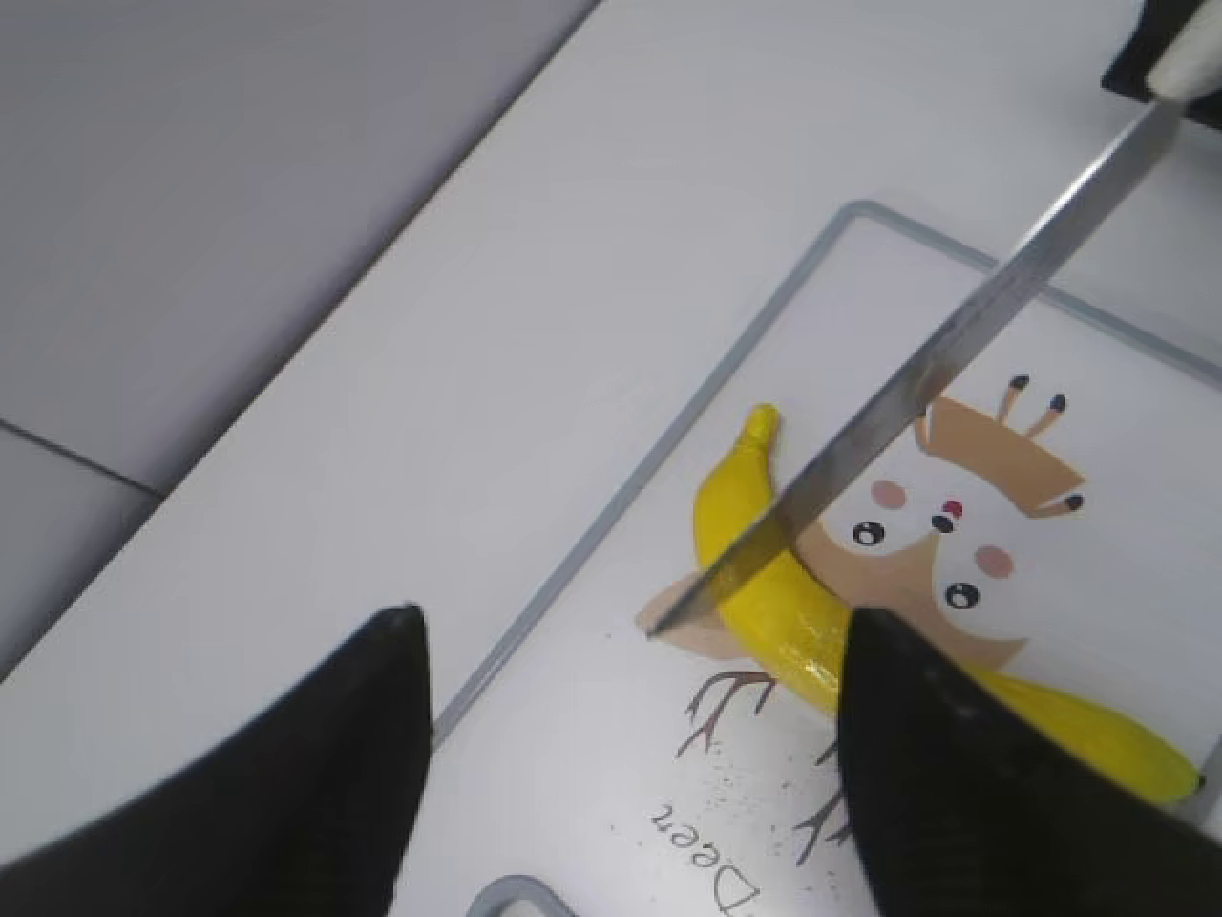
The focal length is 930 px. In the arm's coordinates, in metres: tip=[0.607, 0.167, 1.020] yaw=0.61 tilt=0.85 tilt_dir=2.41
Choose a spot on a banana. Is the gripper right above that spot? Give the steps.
Banana: pixel (783, 616)
Spot straight below the gripper: (790, 821)
Offset right in the image ≈ 0.006 m
Offset up in the image ≈ 0.062 m
Image right, in the arm's axes = (cos(yaw), sin(yaw)) = (cos(0.61), sin(0.61)) = (0.820, 0.573)
Image up, in the arm's axes = (-sin(yaw), cos(yaw)) = (-0.573, 0.820)
Move = offset right · image right + offset up · image up = 0.006 · (0.820, 0.573) + 0.062 · (-0.573, 0.820) = (-0.031, 0.054) m
Goal = tip + move = (0.607, 0.167) + (-0.031, 0.054) = (0.576, 0.221) m
Distance to move = √((-0.031)² + 0.054²) = 0.062 m
Lined up (within 0.02 m)? 0.062 ≥ 0.02, so no
